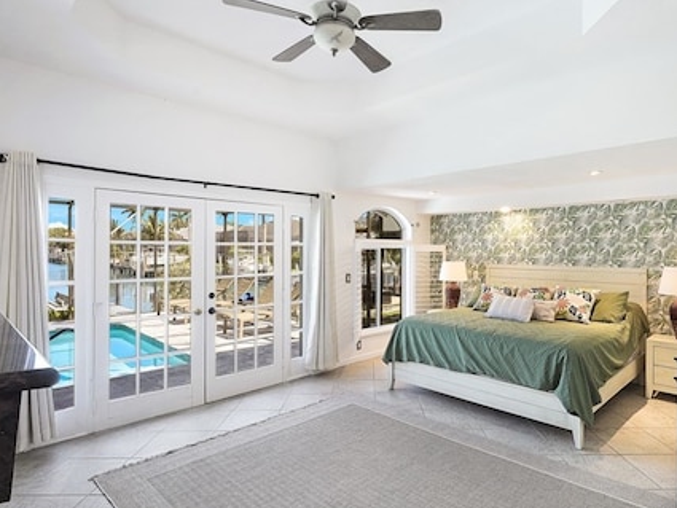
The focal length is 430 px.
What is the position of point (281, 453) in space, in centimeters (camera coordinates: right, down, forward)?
(-39, 140, 304)

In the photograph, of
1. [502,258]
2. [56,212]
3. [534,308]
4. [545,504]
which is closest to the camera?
[545,504]

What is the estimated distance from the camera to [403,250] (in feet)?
20.0

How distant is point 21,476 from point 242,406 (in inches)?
62.0

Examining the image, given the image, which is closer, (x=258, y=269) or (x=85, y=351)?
(x=85, y=351)

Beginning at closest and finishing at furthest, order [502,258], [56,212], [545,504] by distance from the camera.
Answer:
[545,504] → [56,212] → [502,258]

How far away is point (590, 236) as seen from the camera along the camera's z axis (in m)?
4.62

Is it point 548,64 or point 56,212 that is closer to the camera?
point 548,64

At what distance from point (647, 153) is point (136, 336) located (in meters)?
4.25

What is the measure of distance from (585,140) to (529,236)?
8.09ft

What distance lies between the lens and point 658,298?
4.16m

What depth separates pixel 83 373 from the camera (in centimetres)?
350

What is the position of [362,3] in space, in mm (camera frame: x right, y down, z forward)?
(159, -1522, 2628)

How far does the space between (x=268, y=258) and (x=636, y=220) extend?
3.93m

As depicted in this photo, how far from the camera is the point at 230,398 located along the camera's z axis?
421cm

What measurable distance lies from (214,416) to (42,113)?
2.66 meters

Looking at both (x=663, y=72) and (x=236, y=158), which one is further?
(x=236, y=158)

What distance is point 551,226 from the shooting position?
4970 millimetres

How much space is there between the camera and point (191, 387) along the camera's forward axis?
403 cm

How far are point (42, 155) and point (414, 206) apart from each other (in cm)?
421

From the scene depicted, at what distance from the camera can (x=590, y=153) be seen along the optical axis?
9.70 feet

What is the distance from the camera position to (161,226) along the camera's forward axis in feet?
12.8

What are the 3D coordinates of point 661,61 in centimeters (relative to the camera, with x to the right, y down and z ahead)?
(203, -121, 251)
